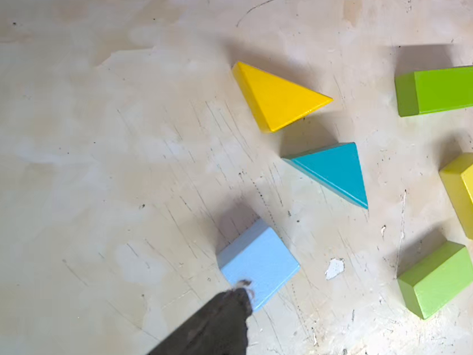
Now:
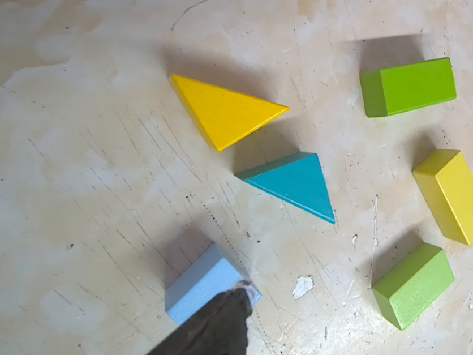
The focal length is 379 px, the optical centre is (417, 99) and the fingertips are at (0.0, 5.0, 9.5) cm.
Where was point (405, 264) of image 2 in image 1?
[430, 258]
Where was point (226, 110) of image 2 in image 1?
[279, 96]
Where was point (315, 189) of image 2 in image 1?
[352, 177]
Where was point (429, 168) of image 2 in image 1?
[455, 167]
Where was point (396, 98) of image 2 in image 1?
[427, 99]
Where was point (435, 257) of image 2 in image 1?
[458, 254]
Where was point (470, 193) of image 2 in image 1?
out of view
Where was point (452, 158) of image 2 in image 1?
out of view
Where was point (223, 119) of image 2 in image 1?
[276, 103]
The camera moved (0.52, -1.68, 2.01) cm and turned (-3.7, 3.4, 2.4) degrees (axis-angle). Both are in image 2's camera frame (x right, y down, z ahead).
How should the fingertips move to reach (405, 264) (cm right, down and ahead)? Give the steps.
Same point in image 1: (430, 258)
Lens distortion: small
Corrected for the turn = (430, 258) rotated by (3.7, -3.4, -2.4) degrees = (413, 230)
Shift in y = 230 - 264 = -34 px
Pixels from centre = 230 - 99 = 131 px
Depth = (focal length · move down - pixels from centre · move ahead) / shift = (379 · (-1.68) - 131 · 2.01) / (-34) = (-636.72 - 263.31) / (-34) = -900.03 / (-34) = 26.5 cm
Right of the camera ≈ -0.8 cm
Down from the camera ≈ 10.7 cm
From the fingertips = (right, down, depth) - fingertips = (-0.8, 10.7, 26.5) - (0.0, 5.0, 9.5) = (-0.8, 5.7, 17.0) cm
Would the fingertips close on that exact spot? no
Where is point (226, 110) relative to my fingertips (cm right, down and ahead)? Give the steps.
Same point in image 1: (279, 96)
Lens distortion: small
Corrected for the turn = (279, 96) rotated by (3.7, -3.4, -2.4) degrees = (252, 78)
Shift in y = 78 - 110 = -32 px
Pixels from centre = 78 - 99 = -21 px
Depth = (focal length · move down - pixels from centre · move ahead) / shift = (379 · (-1.68) - (-21) · 2.01) / (-32) = (-636.72 - (-42.21)) / (-32) = -594.51 / (-32) = 18.6 cm
Right of the camera = (x - centre x) · depth / focal length = (226 - 417) · 18.6 / 379 = -9.4 cm
Down from the camera = (y - centre y) · depth / focal length = (110 - 99) · 18.6 / 379 = 0.5 cm
From the fingertips = (right, down, depth) - fingertips = (-9.4, 0.5, 18.6) - (0.0, 5.0, 9.5) = (-9.4, -4.5, 9.1) cm
Would the fingertips close on that exact spot? no
